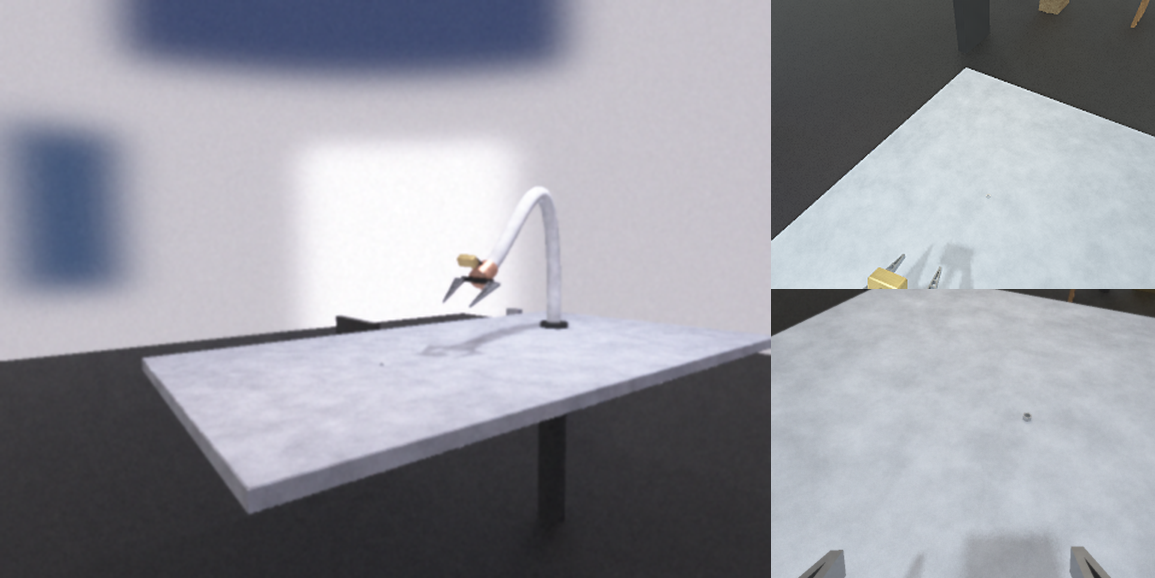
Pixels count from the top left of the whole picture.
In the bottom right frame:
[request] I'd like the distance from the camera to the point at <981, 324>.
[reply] 535 millimeters
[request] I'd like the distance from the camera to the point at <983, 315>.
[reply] 564 millimeters
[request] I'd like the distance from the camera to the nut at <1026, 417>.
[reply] 340 millimeters
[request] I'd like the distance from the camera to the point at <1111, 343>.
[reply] 498 millimeters
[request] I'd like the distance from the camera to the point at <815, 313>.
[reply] 2130 millimeters
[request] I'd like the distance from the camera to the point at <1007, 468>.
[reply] 293 millimeters
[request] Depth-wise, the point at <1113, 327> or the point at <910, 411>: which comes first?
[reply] the point at <910, 411>
